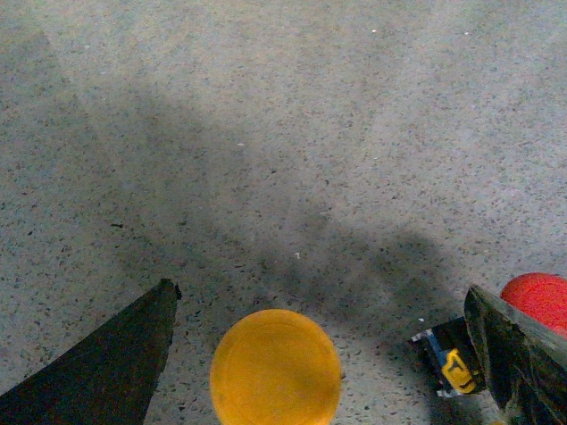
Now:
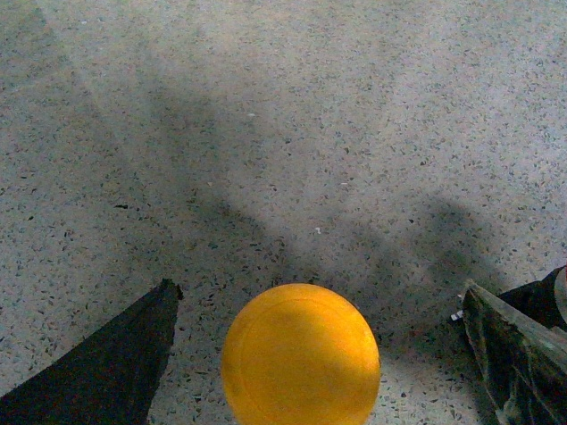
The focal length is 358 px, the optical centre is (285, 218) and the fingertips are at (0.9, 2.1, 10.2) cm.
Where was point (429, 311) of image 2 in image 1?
[393, 332]
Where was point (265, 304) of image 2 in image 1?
[249, 325]
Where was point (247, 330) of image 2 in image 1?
[233, 349]
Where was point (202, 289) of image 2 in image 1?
[189, 306]
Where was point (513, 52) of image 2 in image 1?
[479, 98]
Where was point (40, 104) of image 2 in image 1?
[42, 124]
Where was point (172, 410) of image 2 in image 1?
[158, 417]
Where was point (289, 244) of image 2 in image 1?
[271, 267]
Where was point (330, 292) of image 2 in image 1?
[303, 317]
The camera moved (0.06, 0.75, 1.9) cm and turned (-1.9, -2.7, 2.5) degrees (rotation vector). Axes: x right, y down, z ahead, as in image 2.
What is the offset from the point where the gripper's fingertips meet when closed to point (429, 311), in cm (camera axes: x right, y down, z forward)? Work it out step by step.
In image 1: (393, 332)
Lens distortion: small
With the camera's turn undone = (393, 332) rotated by (1.9, 2.7, -2.5) degrees = (415, 316)
Parallax in x = 415 − 429 = -14 px
Pixels from centre = 415 − 285 = 130 px
Depth = (focal length × move right − pixels from centre × move ahead) / parallax = (358 × 0.06 − 130 × 1.9) / (-14) = (21.48 − 247) / (-14) = -225.52 / (-14) = 16.1 cm
Right of the camera = (x − centre x) × depth / focal length = (429 − 285) × 16.1 / 358 = 6.5 cm
Down from the camera = (y − centre y) × depth / focal length = (311 − 218) × 16.1 / 358 = 4.2 cm
Offset = (right, down, depth) − fingertips = (6.5, 4.2, 16.1) − (0.9, 2.1, 10.2) = (5.6, 2.1, 5.9) cm
Between the fingers? no
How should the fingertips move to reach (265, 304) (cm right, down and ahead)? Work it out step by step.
In image 1: (249, 325)
Lens distortion: small
With the camera's turn undone = (249, 325) rotated by (1.9, 2.7, -2.5) degrees = (271, 313)
Parallax in y = 313 − 304 = 9 px, too small to triangulate
Depth by eye ≈ 8.6 cm
Right of the camera = (x − centre x) × depth / focal length = (265 − 285) × 8.6 / 358 = -0.5 cm
Down from the camera = (y − centre y) × depth / focal length = (304 − 218) × 8.6 / 358 = 2.1 cm
Offset = (right, down, depth) − fingertips = (-0.5, 2.1, 8.6) − (0.9, 2.1, 10.2) = (-1.4, 0.0, -1.6) cm
Between the fingers? yes
